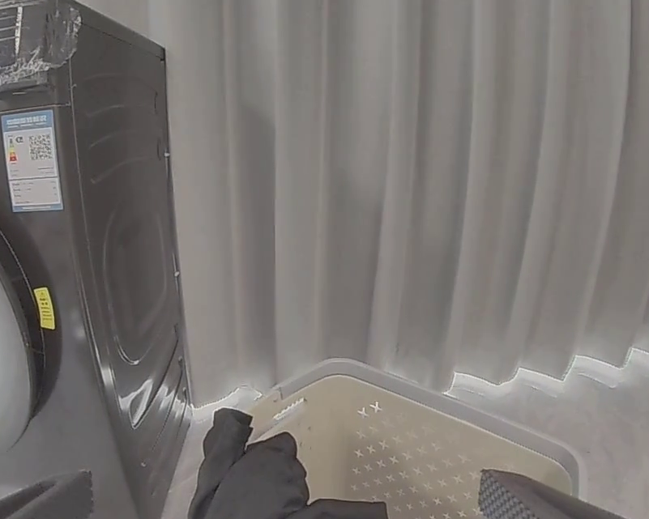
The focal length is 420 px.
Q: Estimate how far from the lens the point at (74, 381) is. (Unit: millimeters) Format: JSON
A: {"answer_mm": 478}
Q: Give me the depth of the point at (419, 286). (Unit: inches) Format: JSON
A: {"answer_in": 39.6}
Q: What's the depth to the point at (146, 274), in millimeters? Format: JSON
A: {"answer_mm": 655}
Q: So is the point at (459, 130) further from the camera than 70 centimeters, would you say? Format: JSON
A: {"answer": true}
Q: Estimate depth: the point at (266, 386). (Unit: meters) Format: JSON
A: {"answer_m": 1.022}
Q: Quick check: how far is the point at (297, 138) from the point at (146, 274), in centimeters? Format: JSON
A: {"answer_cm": 40.7}
